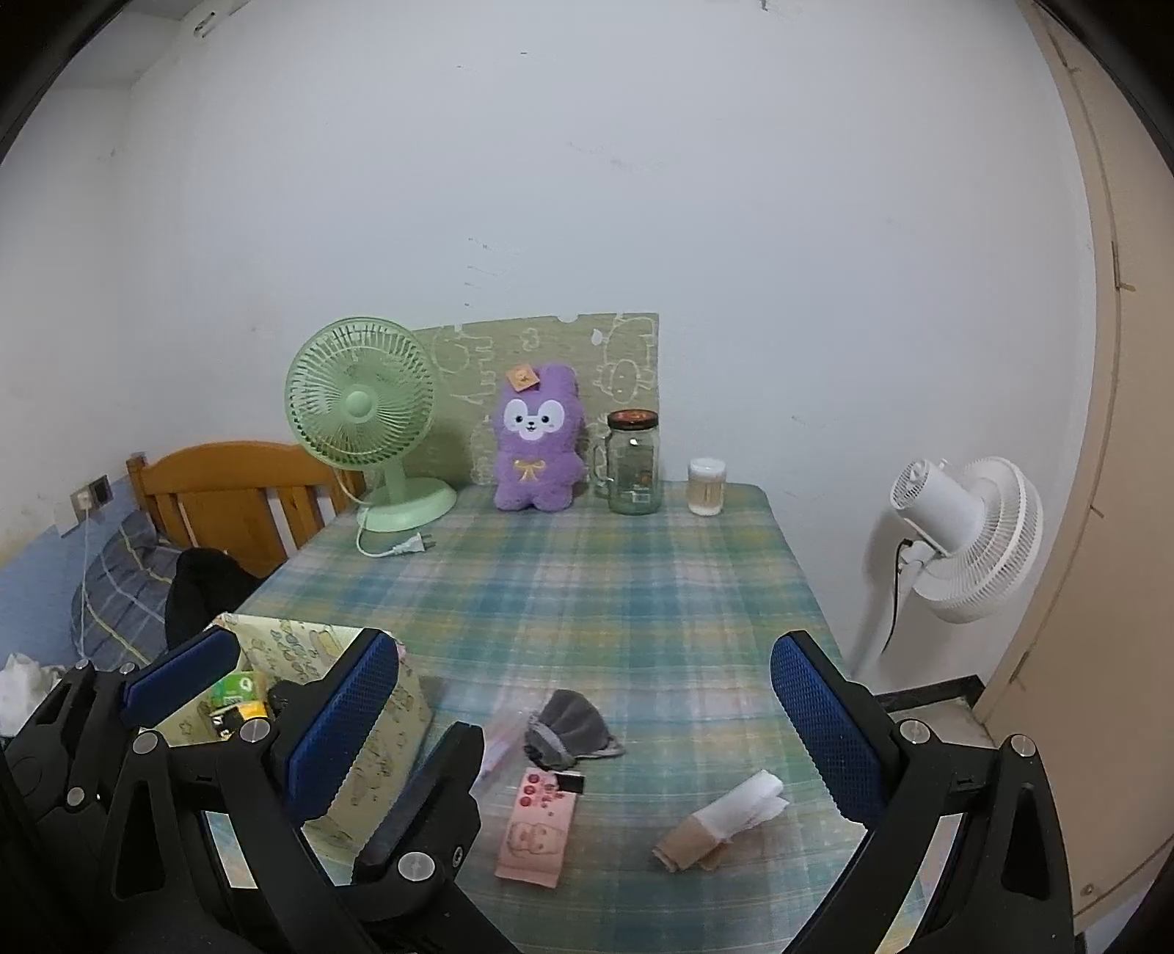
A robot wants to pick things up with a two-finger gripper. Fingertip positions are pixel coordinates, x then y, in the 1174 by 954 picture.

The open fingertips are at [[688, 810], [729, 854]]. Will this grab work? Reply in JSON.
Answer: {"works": true}

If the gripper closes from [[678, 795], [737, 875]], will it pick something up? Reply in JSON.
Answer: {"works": true}

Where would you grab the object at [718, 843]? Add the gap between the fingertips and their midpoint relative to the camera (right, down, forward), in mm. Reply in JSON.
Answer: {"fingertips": [[696, 799], [743, 851]], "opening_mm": 53, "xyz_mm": [89, 210, 233]}

